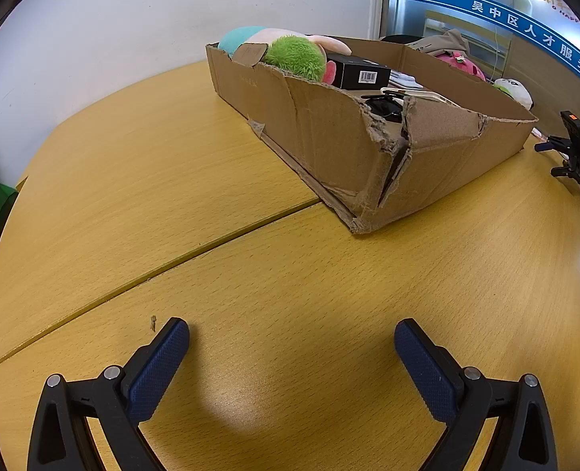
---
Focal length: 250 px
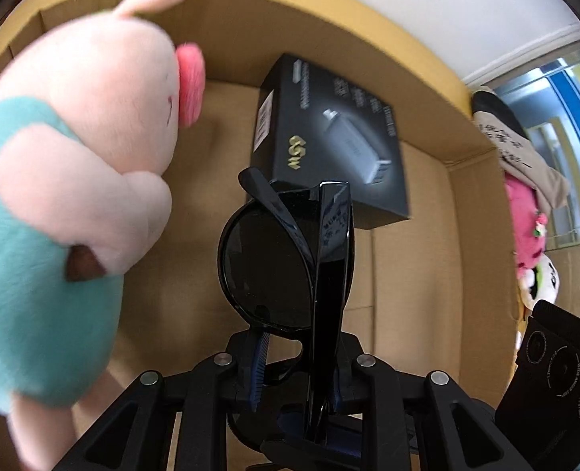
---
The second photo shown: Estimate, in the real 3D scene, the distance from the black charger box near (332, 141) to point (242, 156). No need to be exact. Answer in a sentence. In the real scene, the black charger box near (332, 141) and point (242, 156) are separated by 0.06m, point to point.
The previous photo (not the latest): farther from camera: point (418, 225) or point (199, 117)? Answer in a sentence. For point (418, 225) versus point (199, 117), the deeper object is point (199, 117).
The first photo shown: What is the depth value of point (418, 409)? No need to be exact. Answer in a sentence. The camera sees point (418, 409) at a depth of 0.08m.
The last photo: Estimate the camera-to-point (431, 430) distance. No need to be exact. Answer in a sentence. Point (431, 430) has a depth from the camera of 0.05m.
